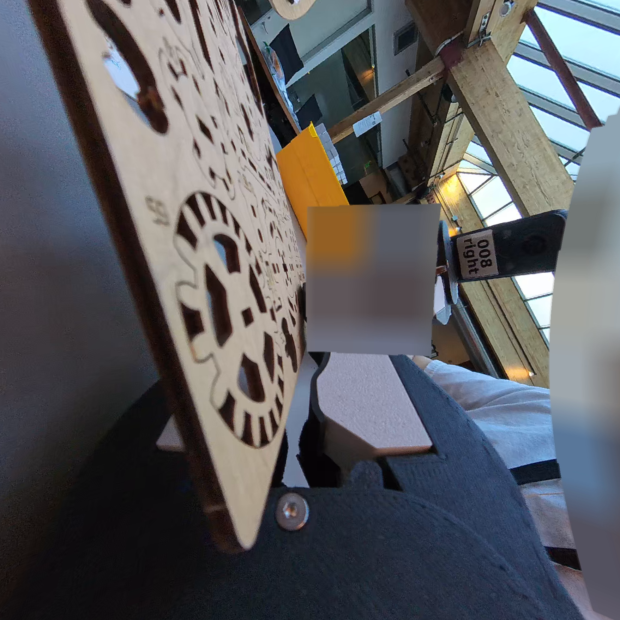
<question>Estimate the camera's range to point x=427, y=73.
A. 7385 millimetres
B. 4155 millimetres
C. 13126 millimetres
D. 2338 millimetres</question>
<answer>B.</answer>
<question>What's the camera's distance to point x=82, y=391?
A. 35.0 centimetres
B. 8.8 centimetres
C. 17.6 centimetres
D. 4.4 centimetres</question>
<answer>B.</answer>
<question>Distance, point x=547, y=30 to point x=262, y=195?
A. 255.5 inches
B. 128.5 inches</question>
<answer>A.</answer>
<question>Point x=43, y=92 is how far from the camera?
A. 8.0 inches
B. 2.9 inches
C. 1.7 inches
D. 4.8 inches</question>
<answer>D.</answer>
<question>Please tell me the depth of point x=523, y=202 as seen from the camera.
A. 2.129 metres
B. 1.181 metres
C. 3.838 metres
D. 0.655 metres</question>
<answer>C.</answer>
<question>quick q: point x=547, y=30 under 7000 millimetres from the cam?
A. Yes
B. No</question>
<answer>A.</answer>
